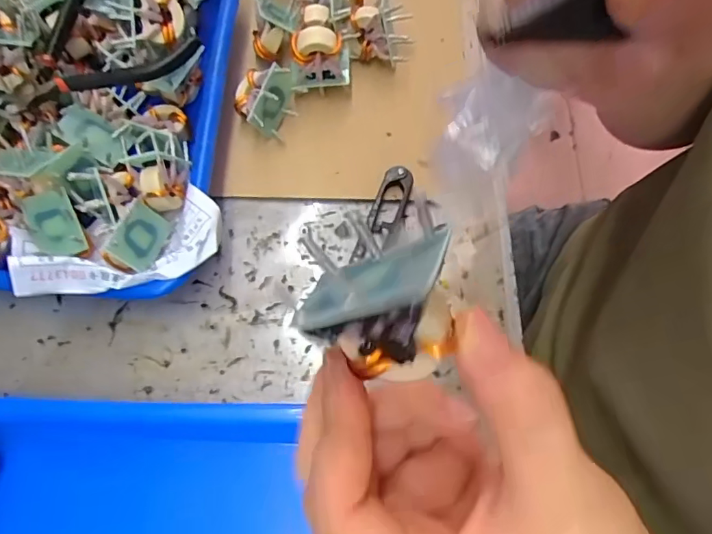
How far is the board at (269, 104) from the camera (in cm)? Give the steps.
Edges: (272, 63), (272, 137)
Physical size ≈ 4.9 cm
Size in pixels = 137 − 63 = 74 px
Focal length ≈ 490 px
Depth = focal length × physical size / size in pixels = 490 × 4.9 / 74 = 32.4 cm
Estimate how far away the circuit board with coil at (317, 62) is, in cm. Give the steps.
Edges: (320, 25), (320, 89)
Physical size ≈ 4.2 cm
Size in pixels = 89 − 25 = 64 px
Depth = focal length × physical size / size in pixels = 490 × 4.2 / 64 = 32.2 cm
